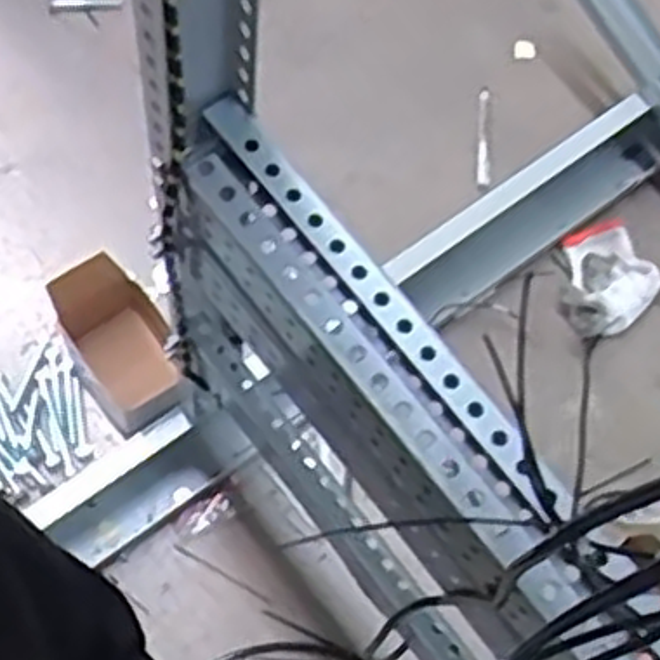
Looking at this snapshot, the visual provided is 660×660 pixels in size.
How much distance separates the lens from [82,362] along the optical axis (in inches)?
46.01

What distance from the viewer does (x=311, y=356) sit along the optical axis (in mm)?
617

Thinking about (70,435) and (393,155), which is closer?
(70,435)

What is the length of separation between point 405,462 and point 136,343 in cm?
62.8

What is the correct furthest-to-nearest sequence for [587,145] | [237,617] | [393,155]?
[393,155]
[587,145]
[237,617]

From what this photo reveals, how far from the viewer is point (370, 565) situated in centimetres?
83.4

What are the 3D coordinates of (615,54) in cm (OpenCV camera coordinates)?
(32.8, -31.6, 128.1)

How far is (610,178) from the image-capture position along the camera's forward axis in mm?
1229

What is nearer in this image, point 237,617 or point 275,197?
point 275,197

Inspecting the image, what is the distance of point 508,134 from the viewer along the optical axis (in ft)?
4.209

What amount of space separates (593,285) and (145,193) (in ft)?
1.736

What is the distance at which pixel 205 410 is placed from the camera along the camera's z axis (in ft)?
3.687

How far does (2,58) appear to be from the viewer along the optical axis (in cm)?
134.5

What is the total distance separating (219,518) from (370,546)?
0.331m

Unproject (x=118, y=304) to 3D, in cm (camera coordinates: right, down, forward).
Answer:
(-22.8, -2.7, 116.1)

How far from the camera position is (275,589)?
1113 mm

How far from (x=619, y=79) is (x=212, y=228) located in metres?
0.808

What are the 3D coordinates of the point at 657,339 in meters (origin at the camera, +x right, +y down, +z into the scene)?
(0.381, 0.012, 1.279)

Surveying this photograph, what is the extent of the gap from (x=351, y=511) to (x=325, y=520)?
1.15 inches

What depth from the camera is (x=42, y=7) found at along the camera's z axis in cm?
136.5

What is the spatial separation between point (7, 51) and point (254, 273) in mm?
876

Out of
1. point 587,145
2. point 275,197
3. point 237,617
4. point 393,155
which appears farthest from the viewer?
point 393,155
